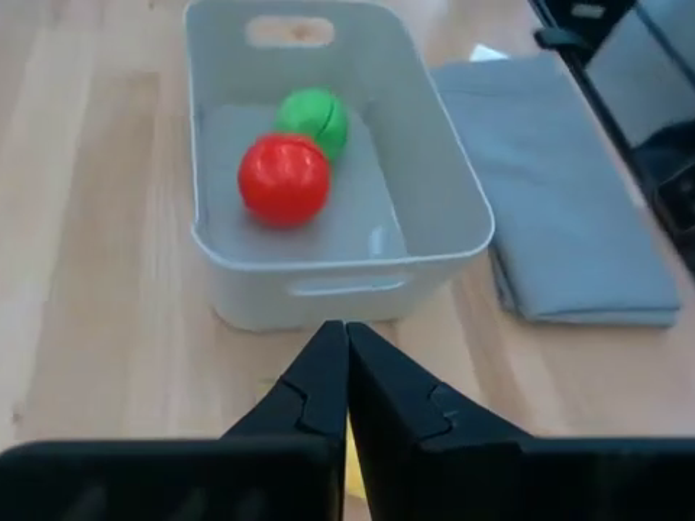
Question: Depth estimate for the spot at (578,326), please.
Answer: 0.31 metres.

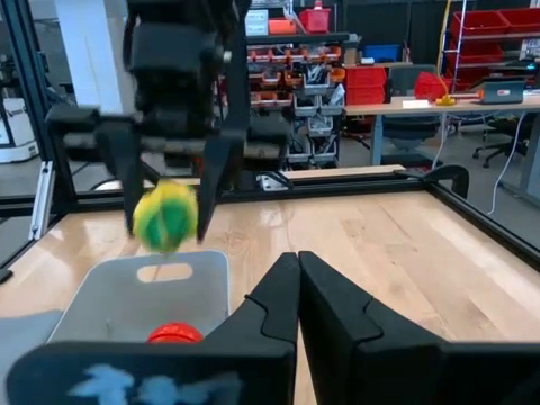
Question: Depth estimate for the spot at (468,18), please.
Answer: 3.70 metres.

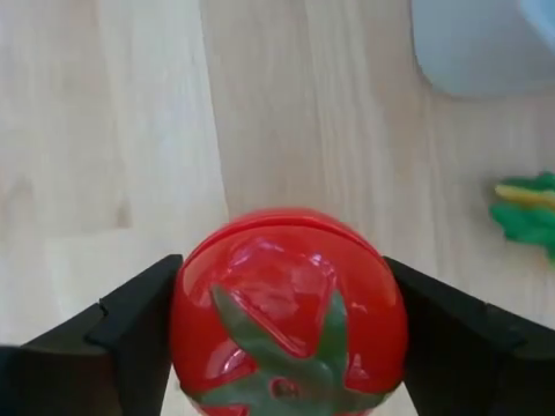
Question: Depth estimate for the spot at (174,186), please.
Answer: 0.18 metres.

